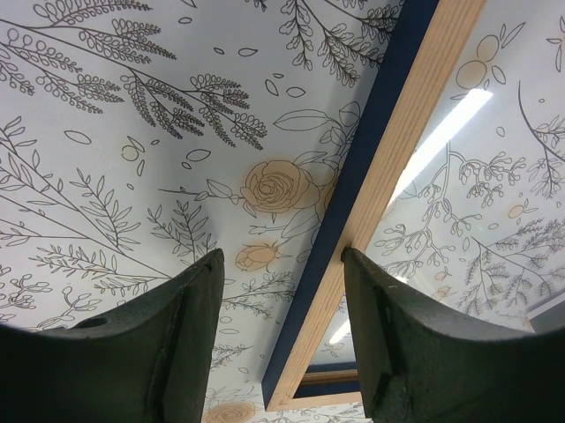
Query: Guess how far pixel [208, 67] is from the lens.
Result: 11.1 cm
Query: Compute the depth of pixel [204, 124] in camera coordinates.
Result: 12.2 cm
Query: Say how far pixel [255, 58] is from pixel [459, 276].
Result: 17.9 cm
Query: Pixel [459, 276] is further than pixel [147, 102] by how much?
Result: 10.0 cm
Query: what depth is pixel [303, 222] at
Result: 15.9 cm
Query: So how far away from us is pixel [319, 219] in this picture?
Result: 16.1 cm
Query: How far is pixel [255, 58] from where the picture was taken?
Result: 11.2 cm
